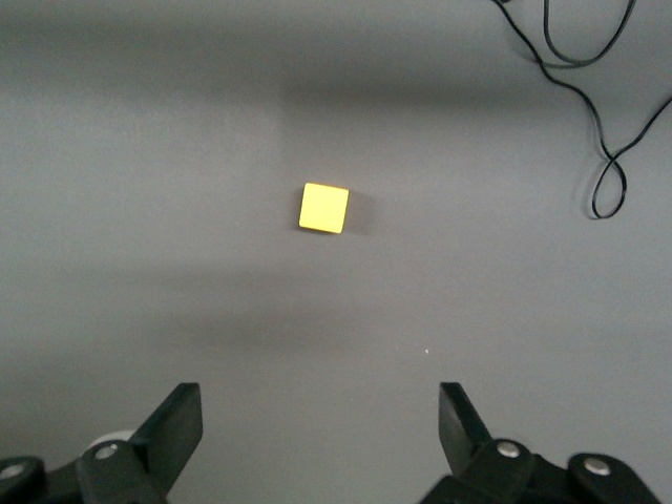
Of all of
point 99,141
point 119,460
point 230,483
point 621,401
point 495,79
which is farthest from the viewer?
point 230,483

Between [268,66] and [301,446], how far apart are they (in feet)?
1.679

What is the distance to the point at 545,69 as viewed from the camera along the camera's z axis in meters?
0.476

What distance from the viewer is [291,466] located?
586 mm

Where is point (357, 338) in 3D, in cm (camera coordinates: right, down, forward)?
(2.5, 11.4, 54.6)

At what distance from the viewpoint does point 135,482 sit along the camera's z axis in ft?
0.290

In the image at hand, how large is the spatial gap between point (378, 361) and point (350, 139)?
0.967ft

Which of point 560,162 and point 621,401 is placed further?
point 621,401

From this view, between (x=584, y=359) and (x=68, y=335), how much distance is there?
0.706 m

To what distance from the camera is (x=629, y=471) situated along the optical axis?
0.095m

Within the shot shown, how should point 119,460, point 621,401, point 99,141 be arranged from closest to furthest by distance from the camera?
point 119,460, point 99,141, point 621,401

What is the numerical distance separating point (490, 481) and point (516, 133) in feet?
1.573

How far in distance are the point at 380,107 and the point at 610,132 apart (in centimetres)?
27.9

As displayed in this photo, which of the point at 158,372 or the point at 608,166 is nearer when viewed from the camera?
the point at 608,166

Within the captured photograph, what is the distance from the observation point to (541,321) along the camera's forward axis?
1.745 feet

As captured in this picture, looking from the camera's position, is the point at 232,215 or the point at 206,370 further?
the point at 206,370

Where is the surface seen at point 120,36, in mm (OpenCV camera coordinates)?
(-265, -264, 488)

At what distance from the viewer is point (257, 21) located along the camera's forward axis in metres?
0.479

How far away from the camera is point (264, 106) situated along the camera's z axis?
0.496 meters

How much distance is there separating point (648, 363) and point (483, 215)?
0.304 meters

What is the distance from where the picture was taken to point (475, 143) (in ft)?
1.622

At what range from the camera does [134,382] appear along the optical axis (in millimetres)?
570

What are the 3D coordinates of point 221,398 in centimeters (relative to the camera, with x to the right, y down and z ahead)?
(-16.6, 20.4, 57.0)
